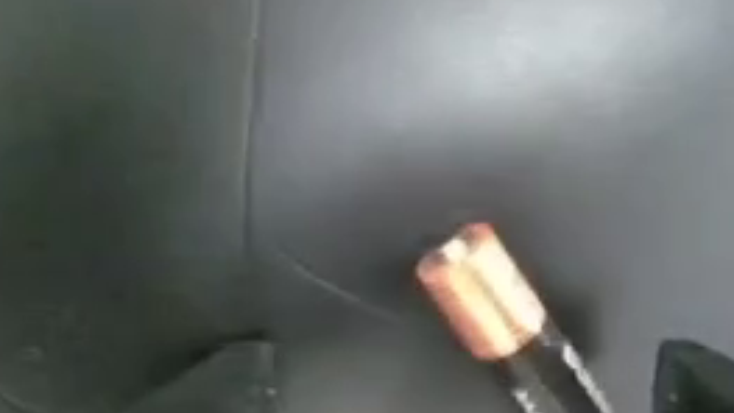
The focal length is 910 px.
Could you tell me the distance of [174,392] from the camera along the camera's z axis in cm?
8.8

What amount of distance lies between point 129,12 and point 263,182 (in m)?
0.023

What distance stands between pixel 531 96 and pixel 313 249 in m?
0.031

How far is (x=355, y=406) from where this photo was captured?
0.108 m

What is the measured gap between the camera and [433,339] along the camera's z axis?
0.109m

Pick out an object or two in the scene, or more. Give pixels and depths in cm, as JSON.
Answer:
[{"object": "small dark copper-tipped battery", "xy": [526, 361], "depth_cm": 10.8}]

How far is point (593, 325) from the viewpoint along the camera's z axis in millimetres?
113

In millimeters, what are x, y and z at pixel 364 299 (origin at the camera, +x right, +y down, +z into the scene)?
(0, 11, 106)

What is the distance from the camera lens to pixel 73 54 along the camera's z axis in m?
0.096

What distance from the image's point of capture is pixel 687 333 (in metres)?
0.114

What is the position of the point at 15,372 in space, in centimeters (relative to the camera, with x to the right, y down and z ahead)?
(-3.9, 1.9, 10.1)

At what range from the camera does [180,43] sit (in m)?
0.097

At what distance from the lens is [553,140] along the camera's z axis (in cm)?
10.6
